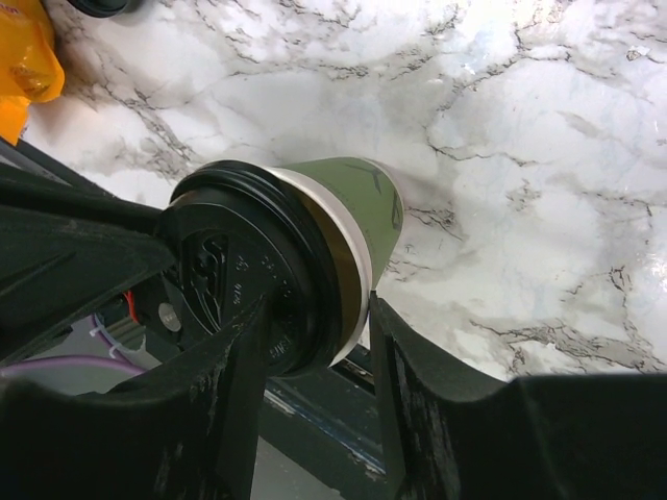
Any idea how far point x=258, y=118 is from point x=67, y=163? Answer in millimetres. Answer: roughly 245 mm
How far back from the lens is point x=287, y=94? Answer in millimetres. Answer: Estimated at 255 mm.
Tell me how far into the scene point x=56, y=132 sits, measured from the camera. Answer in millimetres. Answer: About 387 mm from the camera.
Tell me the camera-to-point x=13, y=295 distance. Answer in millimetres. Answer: Roughly 149 mm.
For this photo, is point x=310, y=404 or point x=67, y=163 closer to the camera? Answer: I'd say point x=310, y=404.
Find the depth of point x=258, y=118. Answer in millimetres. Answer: Around 271 mm.
